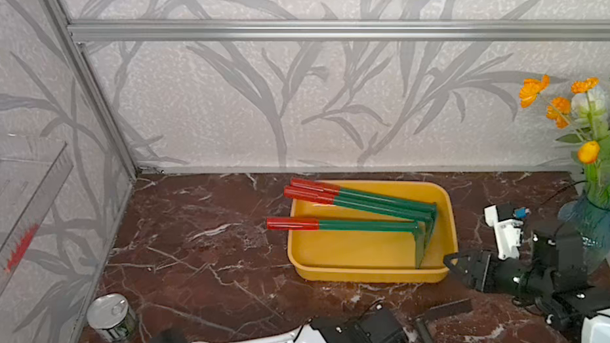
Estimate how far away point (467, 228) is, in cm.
112.8
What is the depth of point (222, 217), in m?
1.146
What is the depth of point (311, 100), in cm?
112.2
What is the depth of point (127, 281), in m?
1.029
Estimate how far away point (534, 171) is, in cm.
126.3
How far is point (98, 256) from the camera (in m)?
1.124
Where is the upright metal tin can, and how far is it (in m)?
(110, 314), 0.915 m
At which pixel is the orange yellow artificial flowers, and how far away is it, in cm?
(608, 155), 89.1 cm
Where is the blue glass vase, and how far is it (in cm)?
(593, 219), 92.9 cm
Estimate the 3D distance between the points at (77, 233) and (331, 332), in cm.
70.7
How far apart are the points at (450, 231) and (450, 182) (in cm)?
22.6
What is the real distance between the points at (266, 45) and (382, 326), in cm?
64.8
